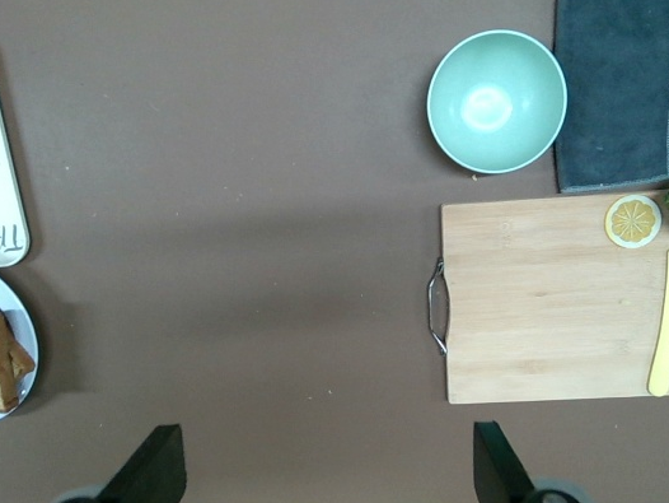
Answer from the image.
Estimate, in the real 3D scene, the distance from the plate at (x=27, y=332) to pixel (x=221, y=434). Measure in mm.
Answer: Roughly 255 millimeters.
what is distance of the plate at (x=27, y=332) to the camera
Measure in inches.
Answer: Roughly 23.0 inches.
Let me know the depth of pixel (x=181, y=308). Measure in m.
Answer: Roughly 0.593 meters.
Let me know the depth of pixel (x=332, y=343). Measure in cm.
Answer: Roughly 58.3 centimeters.
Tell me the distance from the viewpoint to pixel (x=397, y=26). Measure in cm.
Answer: Roughly 50.6 centimeters.
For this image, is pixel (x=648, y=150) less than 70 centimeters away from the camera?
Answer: Yes.
